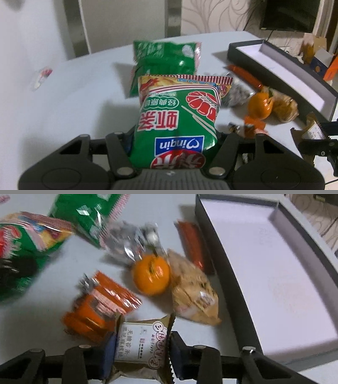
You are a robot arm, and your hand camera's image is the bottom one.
How wide should I open the fingers to get around the orange at (151,275)? Use cm. No need to be exact. Digits only. 4
Estimate the camera's range to the small tan cake packet at (140,345). Use cm. No need to be exact. Digits only. 14
Estimate the camera's range to the orange at (151,275). Use cm. No need to be exact. Digits only. 23
